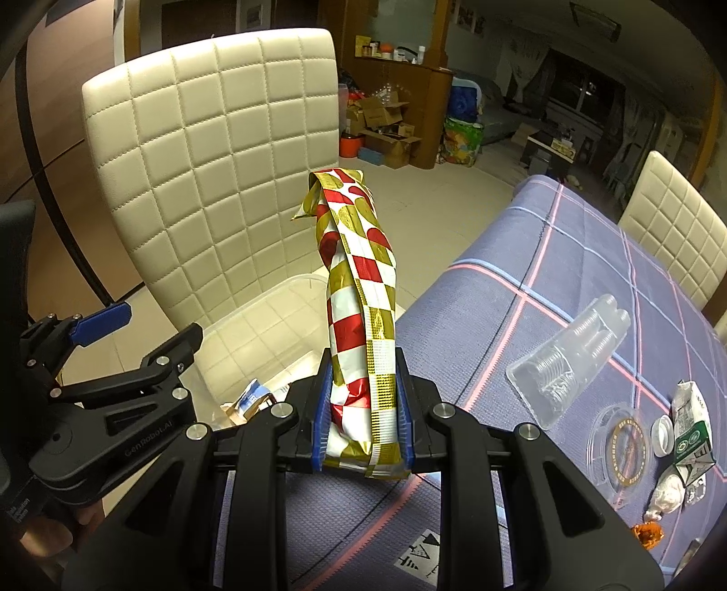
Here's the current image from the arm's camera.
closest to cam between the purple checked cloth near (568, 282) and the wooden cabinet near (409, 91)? The purple checked cloth
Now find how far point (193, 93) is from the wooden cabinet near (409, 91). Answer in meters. About 2.044 meters
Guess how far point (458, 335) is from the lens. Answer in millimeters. About 180 millimeters
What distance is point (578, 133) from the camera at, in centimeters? About 355.2 centimeters
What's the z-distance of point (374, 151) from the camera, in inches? About 79.8 inches
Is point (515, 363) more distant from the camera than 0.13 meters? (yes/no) Yes
